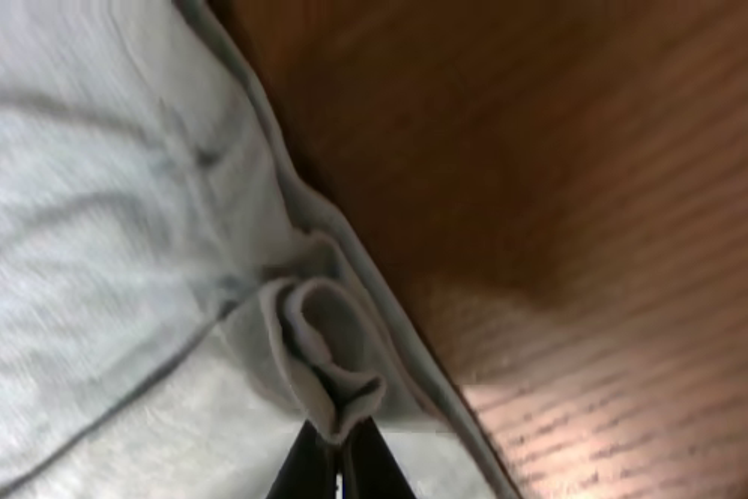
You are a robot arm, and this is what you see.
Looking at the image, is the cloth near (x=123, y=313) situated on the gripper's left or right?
left
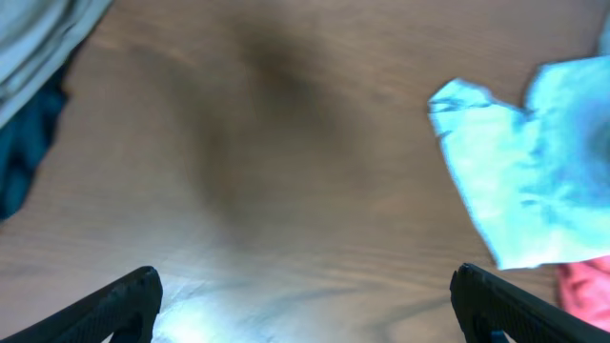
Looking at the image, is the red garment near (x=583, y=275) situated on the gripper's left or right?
right
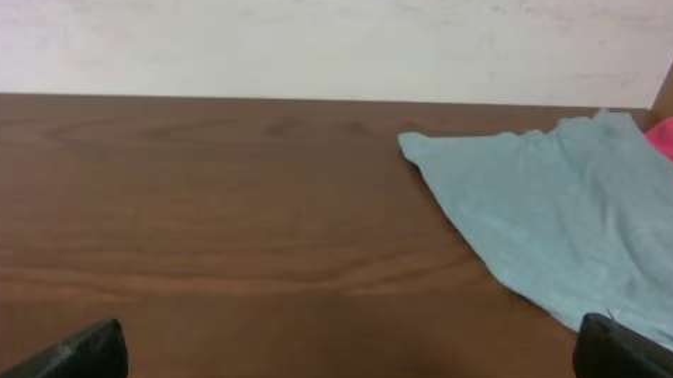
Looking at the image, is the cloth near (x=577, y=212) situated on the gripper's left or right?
right
